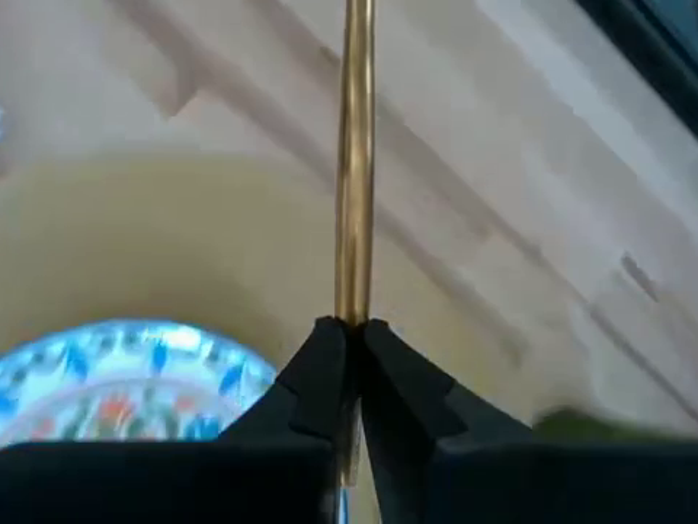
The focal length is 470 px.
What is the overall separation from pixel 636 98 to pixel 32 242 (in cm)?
35.9

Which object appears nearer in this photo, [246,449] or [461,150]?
[246,449]

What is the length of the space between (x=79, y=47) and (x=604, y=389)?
1.149 ft

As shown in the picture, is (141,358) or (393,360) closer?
(393,360)

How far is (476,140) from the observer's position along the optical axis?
0.281 metres

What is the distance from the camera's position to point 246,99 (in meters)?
0.241

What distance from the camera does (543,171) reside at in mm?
293

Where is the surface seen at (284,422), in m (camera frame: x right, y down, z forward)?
(-0.008, 0.021, 0.060)

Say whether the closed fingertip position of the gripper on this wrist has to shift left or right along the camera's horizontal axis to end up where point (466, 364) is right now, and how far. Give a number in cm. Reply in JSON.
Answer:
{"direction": "right", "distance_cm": 6.4}

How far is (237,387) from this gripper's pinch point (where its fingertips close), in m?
0.137

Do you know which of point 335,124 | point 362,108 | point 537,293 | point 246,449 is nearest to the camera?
point 246,449

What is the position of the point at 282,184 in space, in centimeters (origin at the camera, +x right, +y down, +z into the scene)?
(-3.5, -4.1, 24.5)

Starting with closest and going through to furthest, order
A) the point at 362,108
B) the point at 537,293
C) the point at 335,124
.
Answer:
the point at 362,108, the point at 335,124, the point at 537,293

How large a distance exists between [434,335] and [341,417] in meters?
0.210

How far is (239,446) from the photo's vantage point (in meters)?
0.035

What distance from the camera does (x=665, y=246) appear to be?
318 millimetres

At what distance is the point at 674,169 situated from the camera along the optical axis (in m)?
0.321

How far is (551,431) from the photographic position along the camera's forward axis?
0.954ft

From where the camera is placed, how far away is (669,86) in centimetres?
31.5

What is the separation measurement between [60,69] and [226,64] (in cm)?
7.9

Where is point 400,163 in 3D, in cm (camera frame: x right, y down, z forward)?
(2.8, -5.5, 26.6)

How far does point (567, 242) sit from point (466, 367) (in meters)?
0.100

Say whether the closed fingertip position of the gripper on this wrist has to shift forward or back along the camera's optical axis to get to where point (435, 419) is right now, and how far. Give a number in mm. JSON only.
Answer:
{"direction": "back", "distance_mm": 47}

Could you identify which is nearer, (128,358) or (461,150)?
(128,358)

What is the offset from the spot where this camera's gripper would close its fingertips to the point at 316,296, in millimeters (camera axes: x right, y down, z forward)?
(-20, 0, 139)

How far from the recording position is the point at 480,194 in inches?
11.05

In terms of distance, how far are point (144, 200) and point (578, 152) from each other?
0.837ft
